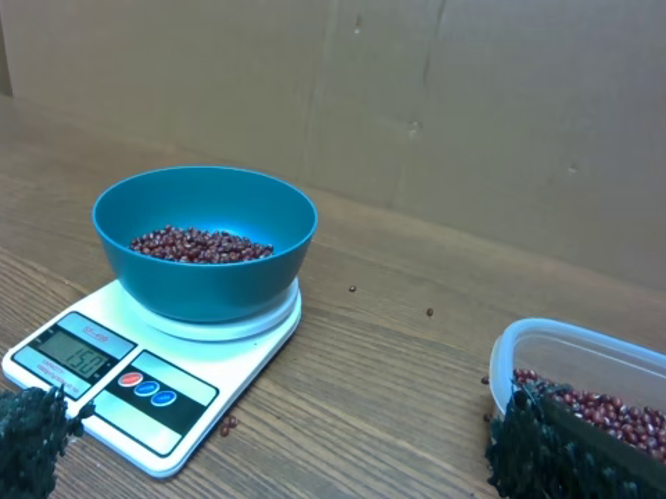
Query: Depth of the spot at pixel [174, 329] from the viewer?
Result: 310 mm
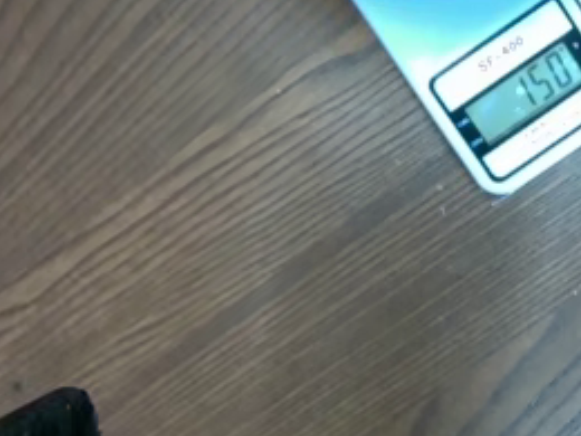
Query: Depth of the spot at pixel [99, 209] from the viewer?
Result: 379 mm
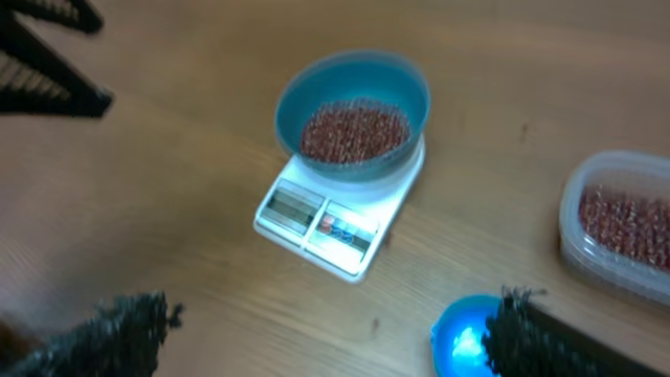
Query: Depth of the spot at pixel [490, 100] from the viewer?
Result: 467 mm
